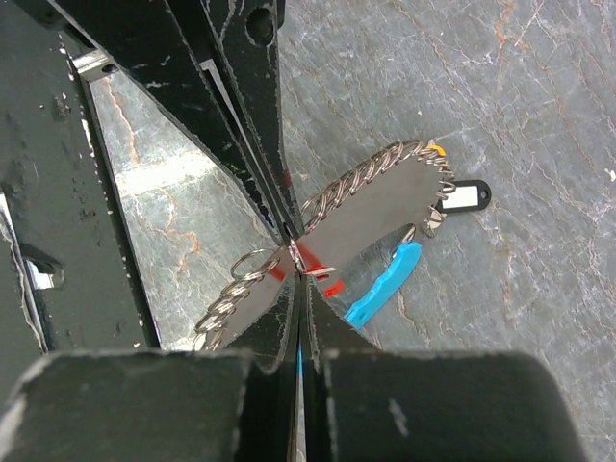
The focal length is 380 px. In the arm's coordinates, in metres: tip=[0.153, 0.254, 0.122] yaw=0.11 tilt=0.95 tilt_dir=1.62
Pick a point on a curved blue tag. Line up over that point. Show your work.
Curved blue tag: pixel (388, 283)
Spot straight below the gripper: (289, 276)
Gap right in the image ≈ 0.067 m
Gap up in the image ≈ -0.005 m
Image right, in the arm's axes = (cos(yaw), sin(yaw)) = (cos(0.11), sin(0.11)) = (0.994, 0.110)
Image up, in the arm's axes = (-sin(yaw), cos(yaw)) = (-0.110, 0.994)
Move = gap right · image right + gap up · image up = 0.067 · (0.994, 0.110) + (-0.005) · (-0.110, 0.994) = (0.067, 0.002) m
New position = tip + move = (0.153, 0.254) + (0.067, 0.002) = (0.220, 0.256) m
Length of the move = √(0.067² + 0.002²) = 0.067 m
Already lined up (within 0.02 m)? 0.067 ≥ 0.02, so no
